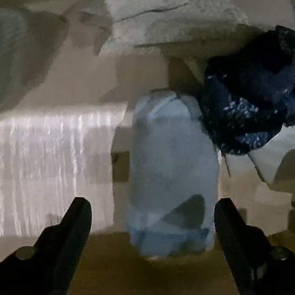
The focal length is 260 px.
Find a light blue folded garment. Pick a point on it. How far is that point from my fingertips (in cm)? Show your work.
Where the fingertips would meet: pixel (151, 198), depth ≈ 13.1 cm
Light blue folded garment: pixel (173, 179), depth ≈ 14.1 cm
Ahead = object depth - fingertip depth = 14.1 - 13.1 = 1.0 cm
Right of the fingertips ≈ 1.2 cm
Down from the fingertips ≈ -0.8 cm
Straight-line distance = √(ahead² + right² + down²) = √(1.0² + 1.2² + (-0.8)²) = 1.8 cm
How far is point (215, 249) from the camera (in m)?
0.186
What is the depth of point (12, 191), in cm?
16.4
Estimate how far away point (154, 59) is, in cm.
18.6
